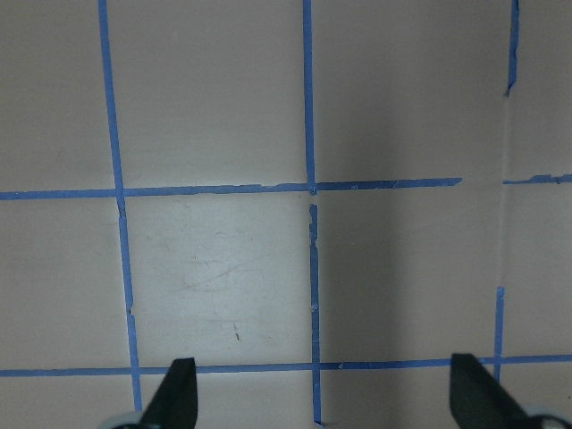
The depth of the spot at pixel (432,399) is 55.8 centimetres.
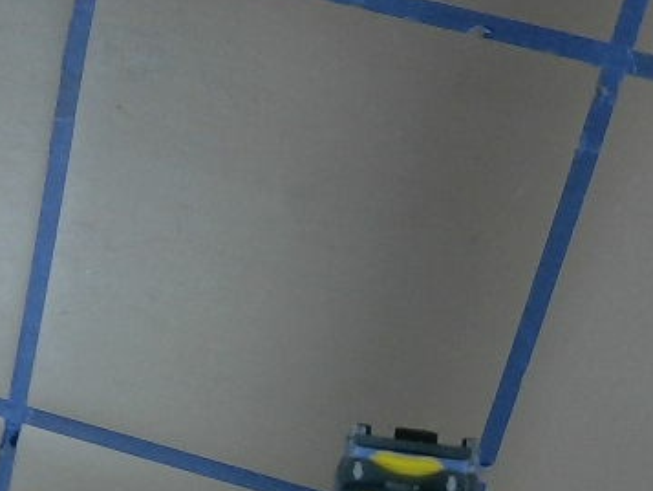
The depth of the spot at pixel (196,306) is 41.6 centimetres.
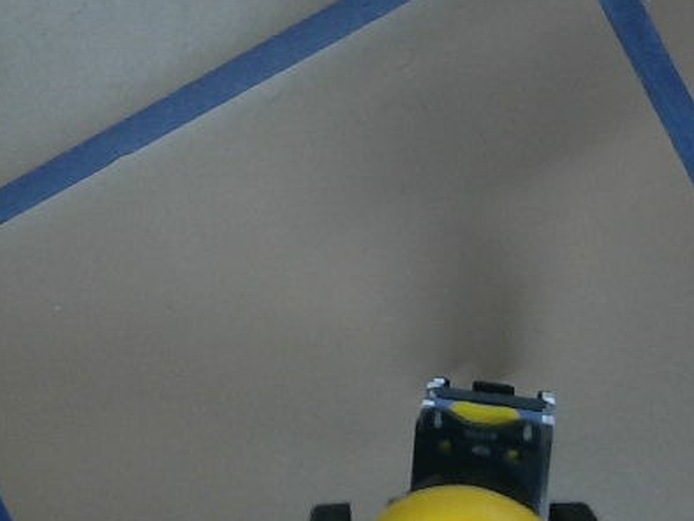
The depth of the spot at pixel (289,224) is 24.2 centimetres.
